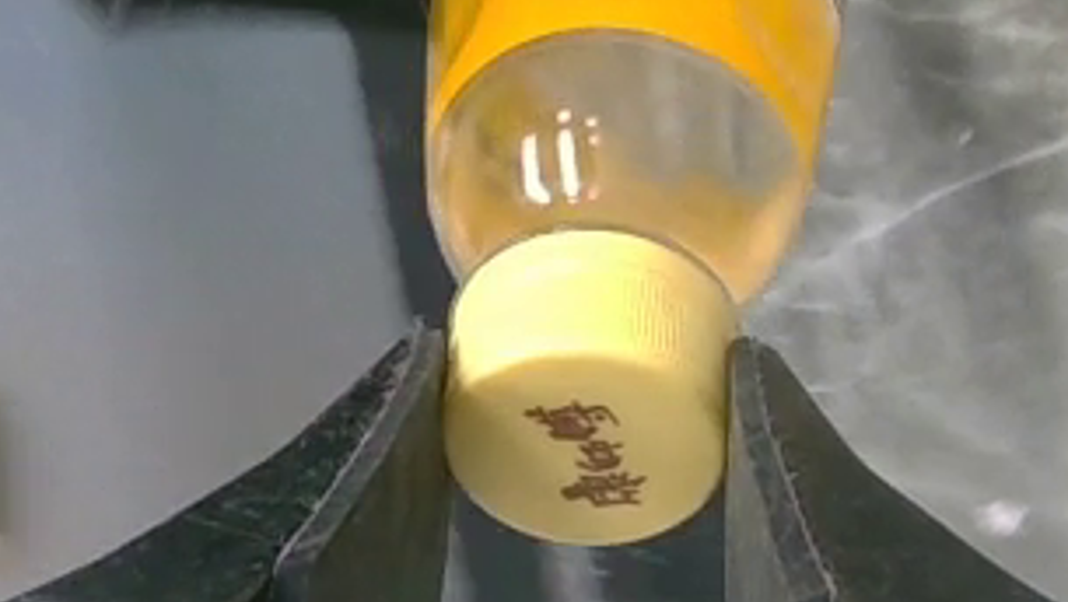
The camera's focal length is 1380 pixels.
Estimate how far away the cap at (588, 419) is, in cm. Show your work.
Physical span ~ 3.2 cm
Endpoints: (582, 544), (598, 233)
Span in the image = sqrt((598 - 582)**2 + (544 - 233)**2) = 311 px
Depth = focal length * physical span / span in the image = 1380 * 3.2 / 311 = 14.2 cm
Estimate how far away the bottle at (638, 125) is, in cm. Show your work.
Physical span ~ 4.9 cm
Endpoints: (433, 89), (812, 156)
Span in the image = sqrt((812 - 433)**2 + (156 - 89)**2) = 385 px
Depth = focal length * physical span / span in the image = 1380 * 4.9 / 385 = 17.6 cm
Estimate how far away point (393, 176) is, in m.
0.486
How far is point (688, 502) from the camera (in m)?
0.140
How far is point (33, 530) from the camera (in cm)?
59.9
